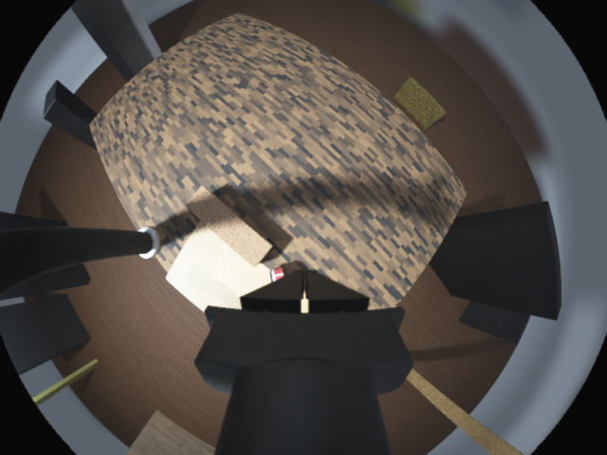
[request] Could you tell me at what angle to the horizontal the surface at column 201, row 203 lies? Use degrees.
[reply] 0
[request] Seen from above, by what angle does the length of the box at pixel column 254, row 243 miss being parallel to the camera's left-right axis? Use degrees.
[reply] 39
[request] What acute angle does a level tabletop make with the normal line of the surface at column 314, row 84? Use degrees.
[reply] 90
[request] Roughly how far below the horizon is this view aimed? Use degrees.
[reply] 82
